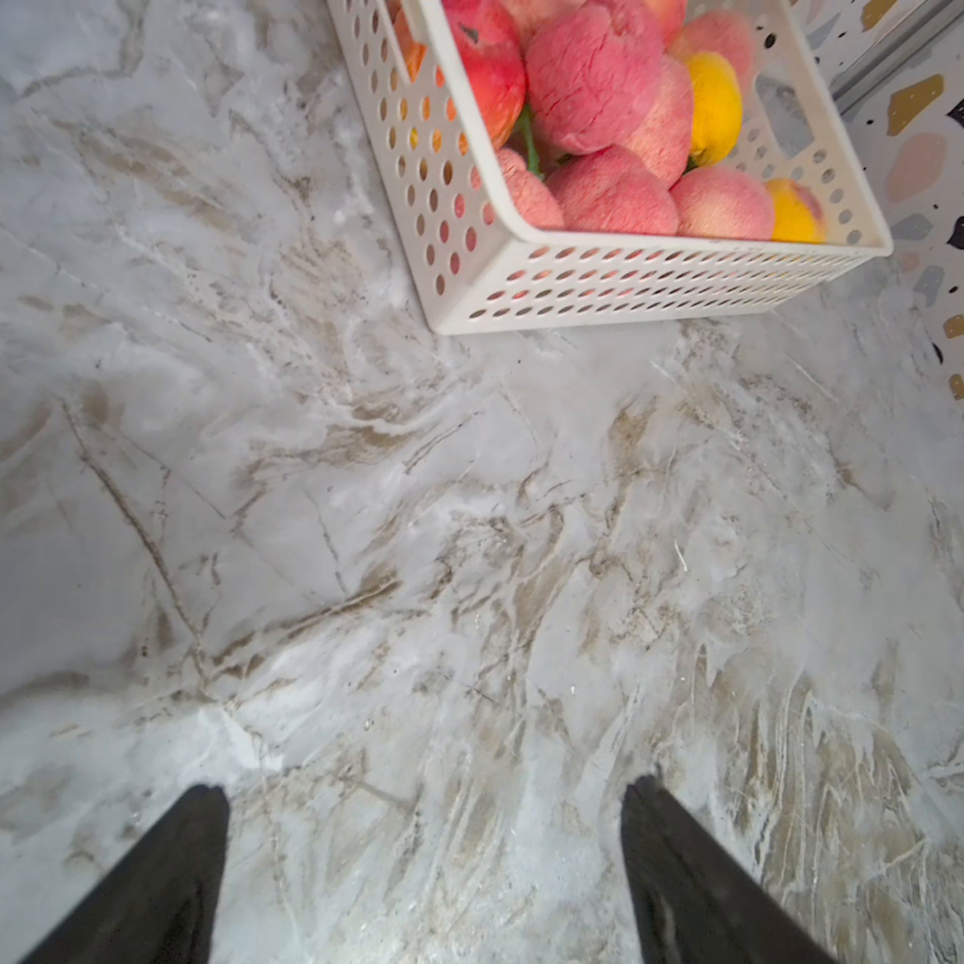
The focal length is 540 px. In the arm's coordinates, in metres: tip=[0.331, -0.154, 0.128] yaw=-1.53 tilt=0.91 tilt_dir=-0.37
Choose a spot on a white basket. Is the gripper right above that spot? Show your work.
White basket: at (501, 275)
Spot straight below the gripper: (278, 758)
Offset right in the image: about 0.062 m
Offset up in the image: about 0.172 m
Image right, in the arm's axes = (cos(yaw), sin(yaw)) = (cos(-1.53), sin(-1.53)) = (0.041, -0.999)
Image up, in the arm's axes = (-sin(yaw), cos(yaw)) = (0.999, 0.041)
Move = offset right * image right + offset up * image up = 0.062 * (0.041, -0.999) + 0.172 * (0.999, 0.041) = (0.174, -0.055) m
Goal = tip + move = (0.331, -0.154) + (0.174, -0.055) = (0.505, -0.209) m
Length of the move = sqrt(0.174^2 + (-0.055)^2) = 0.182 m
Lined up (within 0.02 m)? 0.182 >= 0.02, so no
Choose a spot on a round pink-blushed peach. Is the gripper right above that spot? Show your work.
Round pink-blushed peach: at (592, 55)
Spot straight below the gripper: (278, 758)
Offset right in the image: about 0.089 m
Offset up in the image: about 0.262 m
Image right, in the arm's axes = (cos(yaw), sin(yaw)) = (cos(-1.53), sin(-1.53)) = (0.041, -0.999)
Image up, in the arm's axes = (-sin(yaw), cos(yaw)) = (0.999, 0.041)
Move = offset right * image right + offset up * image up = 0.089 * (0.041, -0.999) + 0.262 * (0.999, 0.041) = (0.265, -0.078) m
Goal = tip + move = (0.331, -0.154) + (0.265, -0.078) = (0.596, -0.232) m
Length of the move = sqrt(0.265^2 + (-0.078)^2) = 0.276 m
Lined up (within 0.02 m)? 0.276 >= 0.02, so no
